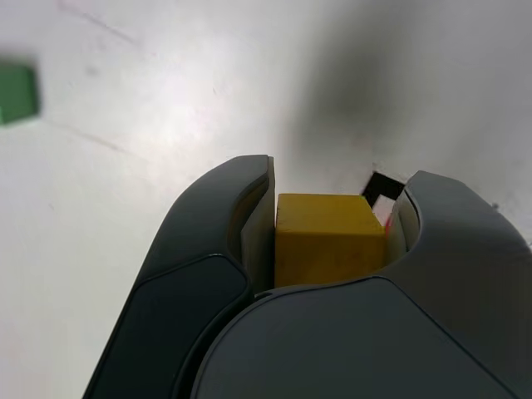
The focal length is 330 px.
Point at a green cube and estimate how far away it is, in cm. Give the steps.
Pixel: (16, 93)
Edges: (20, 59), (20, 120)
Apparent size = 120 − 59 = 61 px
Real size ≈ 4.8 cm
Depth = focal length × real size / apparent size = 330 × 4.8 / 61 = 26.0 cm
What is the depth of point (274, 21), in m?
0.246
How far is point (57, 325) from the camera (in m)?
0.355
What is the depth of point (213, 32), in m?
0.248
